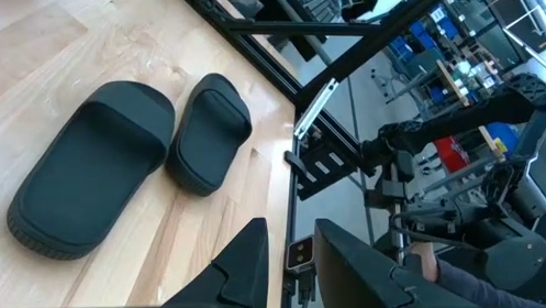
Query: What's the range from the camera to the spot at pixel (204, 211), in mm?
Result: Roughly 434 mm.
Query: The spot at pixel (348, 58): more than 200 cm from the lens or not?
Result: no
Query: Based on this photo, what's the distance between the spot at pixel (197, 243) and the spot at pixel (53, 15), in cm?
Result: Close to 32.4 cm.
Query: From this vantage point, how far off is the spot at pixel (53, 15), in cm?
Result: I'd estimate 42.4 cm.
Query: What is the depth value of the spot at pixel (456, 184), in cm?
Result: 384.4 cm.
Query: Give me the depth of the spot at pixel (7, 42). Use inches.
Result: Around 14.0 in.
